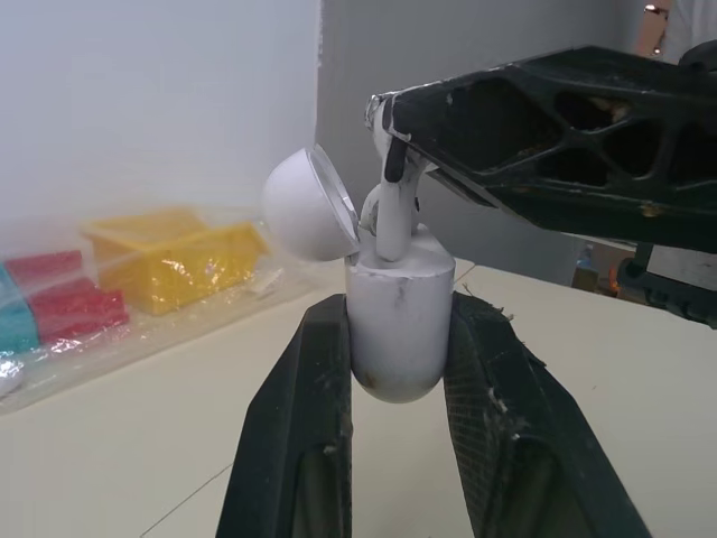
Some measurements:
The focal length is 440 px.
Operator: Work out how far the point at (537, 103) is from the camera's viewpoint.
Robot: 6.1cm
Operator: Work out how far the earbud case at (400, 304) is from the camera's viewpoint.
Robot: 7.5cm
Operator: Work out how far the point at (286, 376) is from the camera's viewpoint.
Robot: 6.8cm
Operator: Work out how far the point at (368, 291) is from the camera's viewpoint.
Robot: 7.7cm
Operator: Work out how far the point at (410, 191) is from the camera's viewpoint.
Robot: 7.4cm
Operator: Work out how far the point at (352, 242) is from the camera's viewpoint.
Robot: 7.7cm
